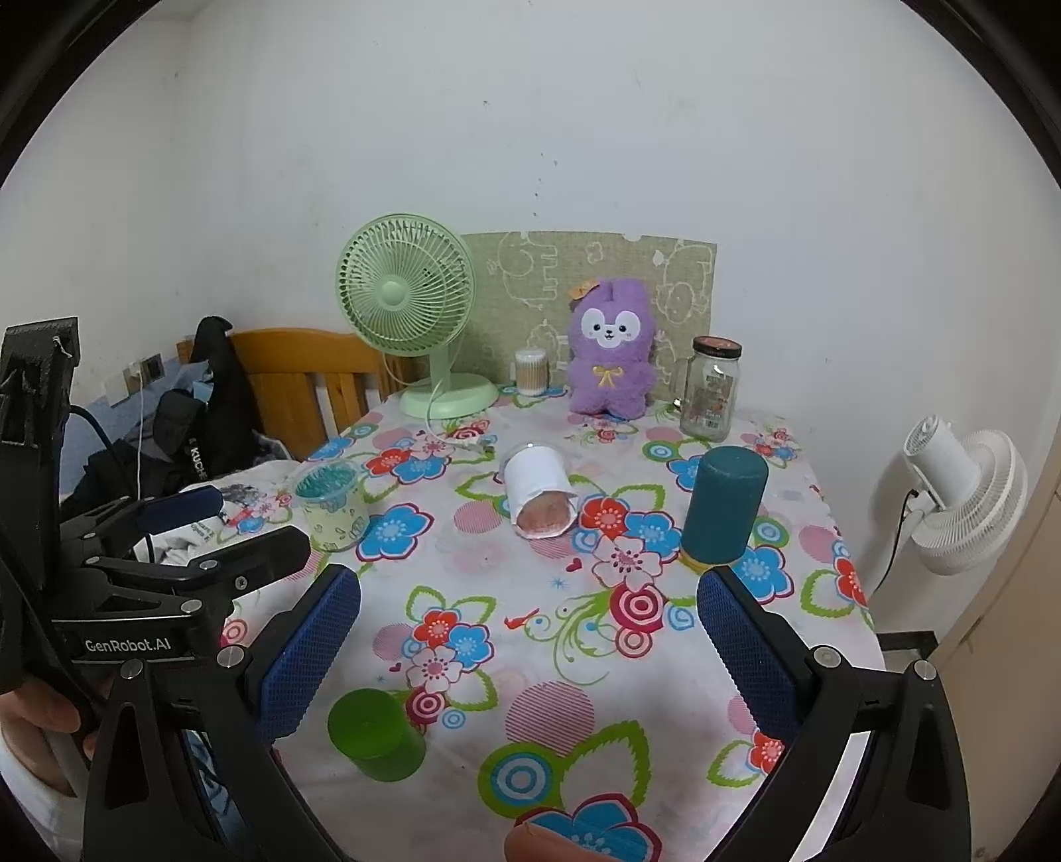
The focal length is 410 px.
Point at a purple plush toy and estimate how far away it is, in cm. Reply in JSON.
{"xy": [613, 327], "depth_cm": 58.8}
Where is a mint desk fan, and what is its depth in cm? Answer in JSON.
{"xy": [403, 276], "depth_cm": 49.6}
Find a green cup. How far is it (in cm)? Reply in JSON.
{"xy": [370, 729], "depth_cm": 18.0}
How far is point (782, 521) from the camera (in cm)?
39.0
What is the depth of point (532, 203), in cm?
59.4
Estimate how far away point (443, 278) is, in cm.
50.1
